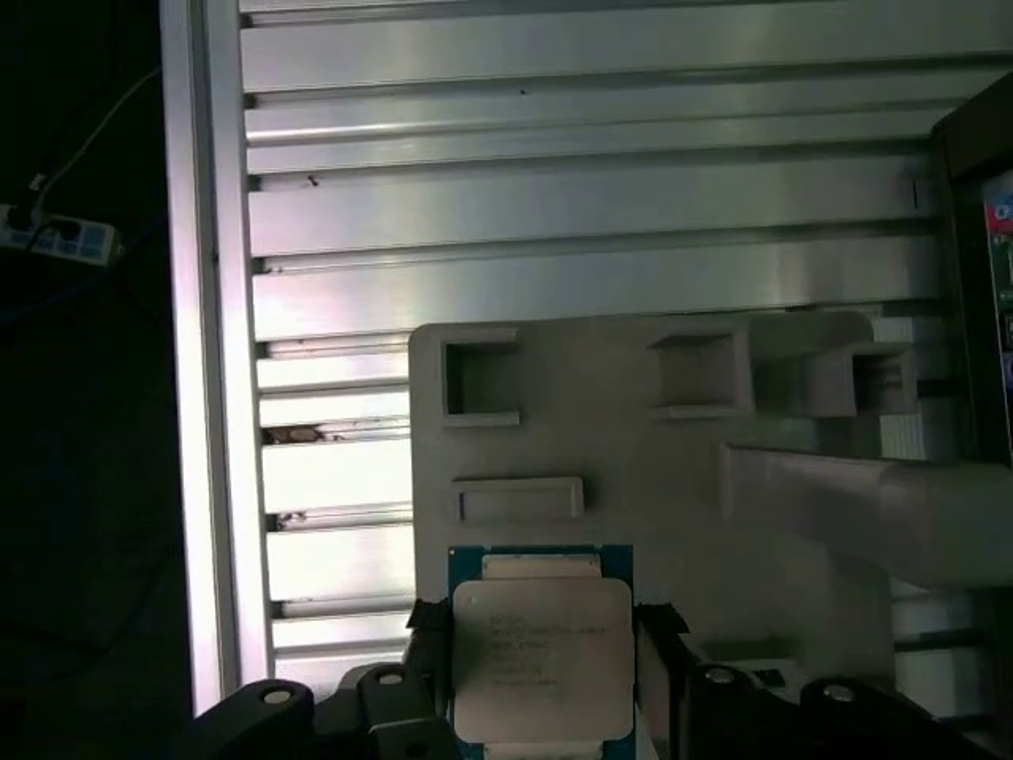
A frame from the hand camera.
If the picture were mirrored top-to-bottom, would the cpu then sit nearer the top edge than the low rectangular raised block at (521, 501)?
[A] no [B] yes
[B] yes
If they were matching objects, which would take up fewer pixels in this wrist-camera shot, the cpu or the low rectangular raised block at (521, 501)?
[A] the low rectangular raised block [B] the cpu
[A] the low rectangular raised block
Suppose the image is mirrored top-to-bottom; is the low rectangular raised block at (521, 501) then positioned lower in it than the cpu?
[A] no [B] yes
[B] yes
